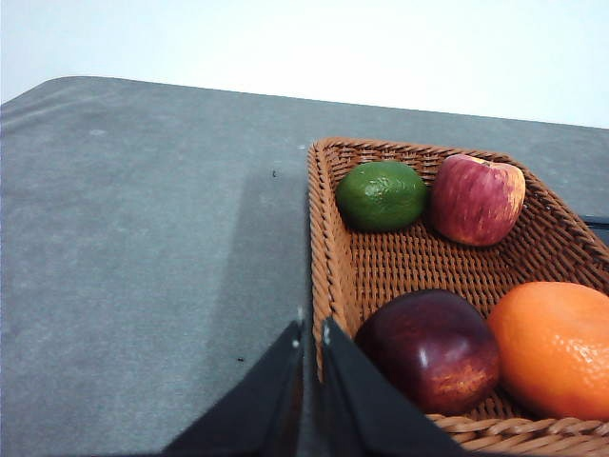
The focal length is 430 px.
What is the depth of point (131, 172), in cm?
43.5
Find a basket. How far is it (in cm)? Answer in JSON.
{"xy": [360, 270], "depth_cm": 32.1}
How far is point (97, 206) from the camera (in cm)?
37.8
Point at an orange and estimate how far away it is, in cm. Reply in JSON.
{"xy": [548, 326], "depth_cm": 21.2}
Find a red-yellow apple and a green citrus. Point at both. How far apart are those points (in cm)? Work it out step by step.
Red-yellow apple: pixel (477, 192), depth ≈ 32.8 cm
Green citrus: pixel (382, 195), depth ≈ 33.6 cm
Offset in the image plane ≈ 7.0 cm
Depth offset = 33.6 − 32.8 = 0.8 cm
Straight-line distance = √(offset in the image plane² + depth offset²) = √(7.0² + 0.8²) = 7.0 cm
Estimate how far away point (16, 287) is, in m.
0.286
